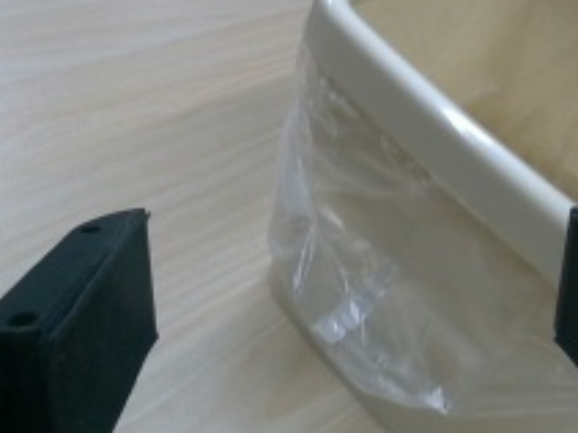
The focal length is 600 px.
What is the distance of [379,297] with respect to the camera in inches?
7.57

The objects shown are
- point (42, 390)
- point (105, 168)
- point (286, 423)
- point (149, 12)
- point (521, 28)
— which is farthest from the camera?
point (149, 12)

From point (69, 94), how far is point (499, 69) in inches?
9.31

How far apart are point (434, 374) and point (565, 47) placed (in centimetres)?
17.7

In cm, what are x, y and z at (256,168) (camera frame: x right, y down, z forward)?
(-1.8, -2.7, 33.4)

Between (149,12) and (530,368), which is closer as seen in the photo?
(530,368)

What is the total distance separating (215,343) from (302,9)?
287 mm

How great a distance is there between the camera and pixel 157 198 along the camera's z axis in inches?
12.11

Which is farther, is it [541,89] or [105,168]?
[105,168]

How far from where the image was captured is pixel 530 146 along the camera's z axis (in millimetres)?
301

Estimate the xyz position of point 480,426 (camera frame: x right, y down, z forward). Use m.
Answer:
(0.066, 0.072, 0.201)

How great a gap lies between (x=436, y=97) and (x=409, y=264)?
5.5cm

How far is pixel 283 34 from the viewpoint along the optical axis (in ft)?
1.390

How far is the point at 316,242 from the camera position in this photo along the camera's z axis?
19.8cm

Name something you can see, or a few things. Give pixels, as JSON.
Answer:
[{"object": "clear plastic bag", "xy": [376, 269]}]

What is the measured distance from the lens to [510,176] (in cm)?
14.1

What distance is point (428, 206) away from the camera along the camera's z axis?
0.166 meters

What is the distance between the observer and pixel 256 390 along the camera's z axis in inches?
9.94
